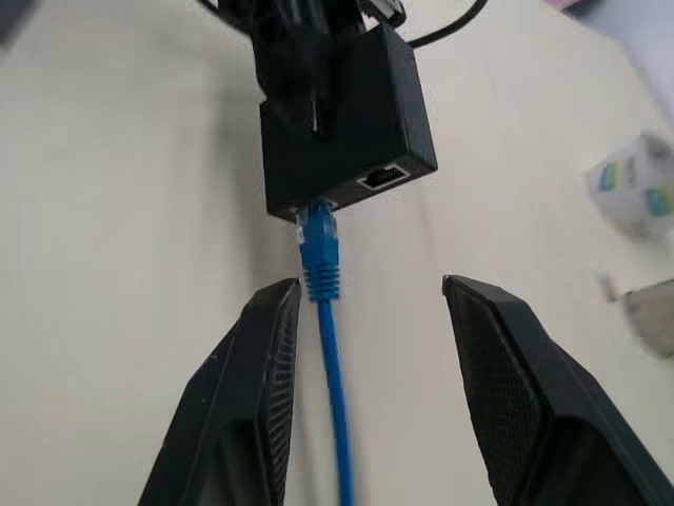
| the small black box located at (343, 121) or the spot at pixel (618, 201) farther away | The spot at pixel (618, 201). |
| farther item, the spot at pixel (235, 227) vs the spot at pixel (291, 216) | The spot at pixel (235, 227). |
| distance the small black box located at (343, 121) to the spot at pixel (291, 216) | 0.04 meters. |
| the spot at pixel (512, 461)-the spot at pixel (186, 108) closer to camera | The spot at pixel (512, 461). |
